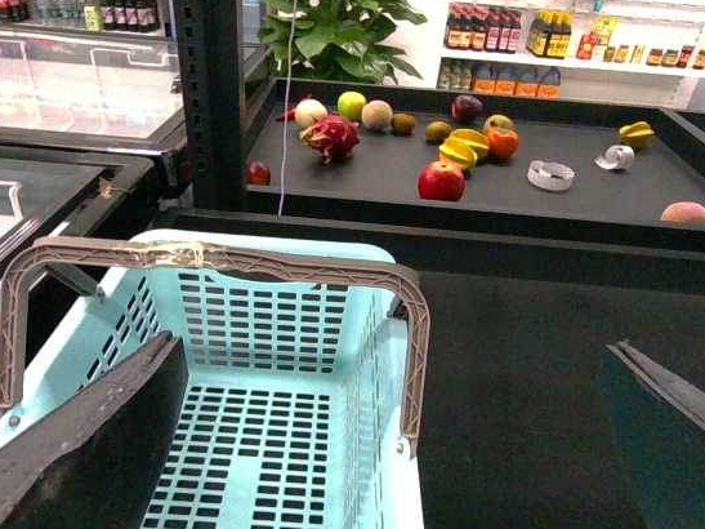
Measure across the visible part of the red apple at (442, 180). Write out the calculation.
Actual span ≈ 9.4 cm
Edges: (419, 178), (464, 182)
Span in the image = √((464 − 419)² + (182 − 178)²) = 45 px
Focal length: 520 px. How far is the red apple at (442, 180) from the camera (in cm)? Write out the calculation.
Distance = focal length × actual span / span in the image = 520 × 9.4 / 45 = 108.6 cm
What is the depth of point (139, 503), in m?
0.083
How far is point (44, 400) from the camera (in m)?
0.380
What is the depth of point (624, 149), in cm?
131.6
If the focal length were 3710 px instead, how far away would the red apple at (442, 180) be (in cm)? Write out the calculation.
Distance = focal length × actual span / span in the image = 3710 × 9.4 / 45 = 775.0 cm
